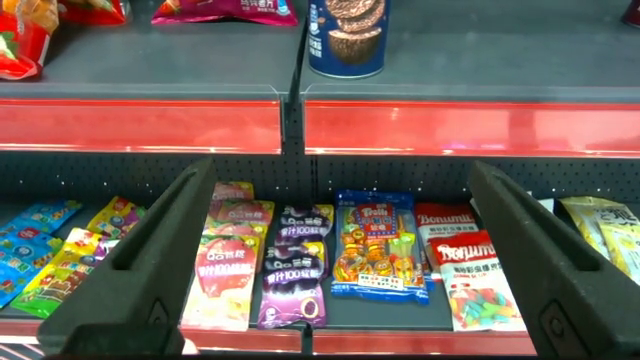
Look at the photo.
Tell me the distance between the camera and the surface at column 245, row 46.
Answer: 0.324 m.
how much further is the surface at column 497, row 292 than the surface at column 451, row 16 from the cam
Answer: 0.152 m.
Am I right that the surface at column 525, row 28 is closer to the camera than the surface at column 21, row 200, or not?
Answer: Yes.
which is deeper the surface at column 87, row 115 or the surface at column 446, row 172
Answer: The surface at column 446, row 172.
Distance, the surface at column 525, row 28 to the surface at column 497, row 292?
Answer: 0.407 m.
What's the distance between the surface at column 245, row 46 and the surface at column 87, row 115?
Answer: 0.154 m.
